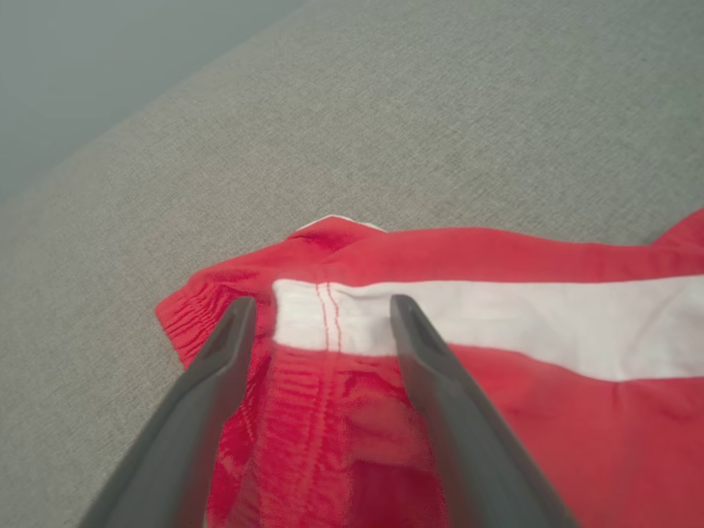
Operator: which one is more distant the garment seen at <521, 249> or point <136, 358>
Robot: point <136, 358>
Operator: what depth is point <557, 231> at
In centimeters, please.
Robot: about 18.0 cm
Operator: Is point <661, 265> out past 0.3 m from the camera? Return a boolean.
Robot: false
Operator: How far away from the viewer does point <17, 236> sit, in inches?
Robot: about 9.0 in
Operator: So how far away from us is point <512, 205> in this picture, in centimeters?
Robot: about 18.8 cm
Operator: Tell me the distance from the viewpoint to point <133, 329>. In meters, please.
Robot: about 0.179 m
